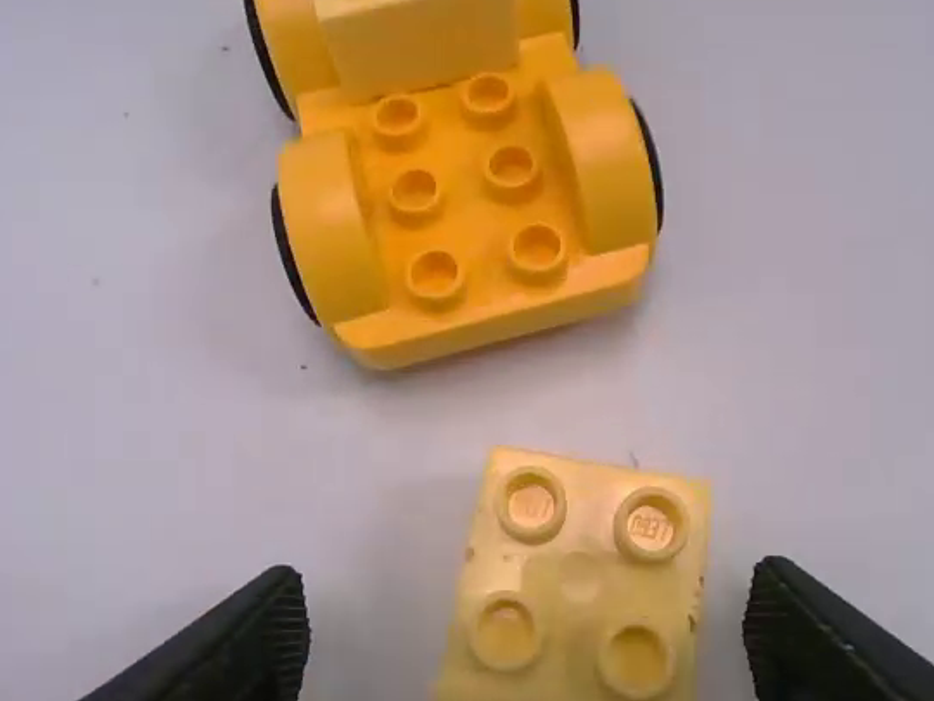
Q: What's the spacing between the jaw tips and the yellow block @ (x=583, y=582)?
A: 1.0 cm
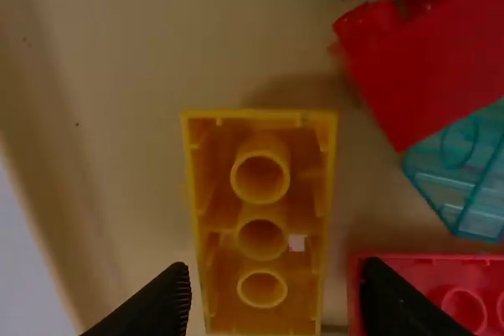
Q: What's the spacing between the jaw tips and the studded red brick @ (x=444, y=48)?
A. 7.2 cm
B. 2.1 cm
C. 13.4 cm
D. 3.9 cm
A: A.
